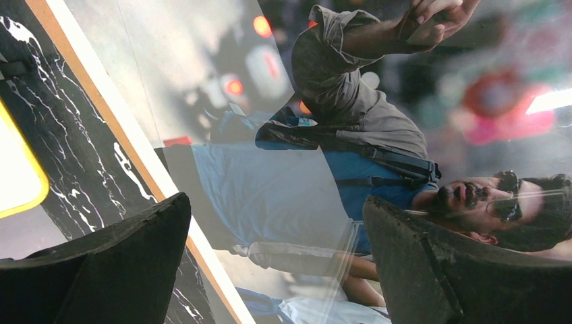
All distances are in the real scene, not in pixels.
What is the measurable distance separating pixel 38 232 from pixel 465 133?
1.512 feet

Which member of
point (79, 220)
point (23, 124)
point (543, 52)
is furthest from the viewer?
point (79, 220)

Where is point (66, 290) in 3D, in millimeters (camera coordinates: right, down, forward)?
(-47, 28, 64)

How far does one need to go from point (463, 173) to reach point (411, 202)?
1.05 inches

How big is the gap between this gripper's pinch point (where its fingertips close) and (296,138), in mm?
33

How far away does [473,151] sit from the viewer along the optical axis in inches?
4.68

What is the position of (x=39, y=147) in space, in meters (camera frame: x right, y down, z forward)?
(-0.233, -0.017, 0.278)

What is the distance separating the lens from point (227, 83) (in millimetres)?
153

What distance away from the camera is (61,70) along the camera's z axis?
21.0 cm

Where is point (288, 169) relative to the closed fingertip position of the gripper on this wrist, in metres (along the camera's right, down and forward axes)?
(0.007, -0.015, 0.013)

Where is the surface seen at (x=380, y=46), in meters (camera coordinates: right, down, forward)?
(0.040, -0.047, 0.116)

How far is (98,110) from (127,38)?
0.068 metres

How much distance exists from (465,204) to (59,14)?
0.826 feet

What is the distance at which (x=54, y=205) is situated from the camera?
326 millimetres

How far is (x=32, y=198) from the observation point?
258mm

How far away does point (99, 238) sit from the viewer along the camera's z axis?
8.8 cm

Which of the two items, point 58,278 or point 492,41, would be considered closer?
point 58,278

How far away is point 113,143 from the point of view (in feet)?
0.731

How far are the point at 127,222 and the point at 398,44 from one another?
12.2 centimetres

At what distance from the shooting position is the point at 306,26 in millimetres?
124

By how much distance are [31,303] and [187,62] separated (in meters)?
0.130

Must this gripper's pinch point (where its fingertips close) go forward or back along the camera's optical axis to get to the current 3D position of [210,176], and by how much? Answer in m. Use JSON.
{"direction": "forward", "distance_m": 0.042}

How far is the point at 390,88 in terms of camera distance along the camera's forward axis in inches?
4.77

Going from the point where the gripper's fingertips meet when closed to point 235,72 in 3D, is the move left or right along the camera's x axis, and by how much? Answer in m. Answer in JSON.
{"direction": "left", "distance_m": 0.020}

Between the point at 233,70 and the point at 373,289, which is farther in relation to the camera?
the point at 373,289

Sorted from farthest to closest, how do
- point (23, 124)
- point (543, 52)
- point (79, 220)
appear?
point (79, 220), point (23, 124), point (543, 52)

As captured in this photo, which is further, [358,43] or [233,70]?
[233,70]
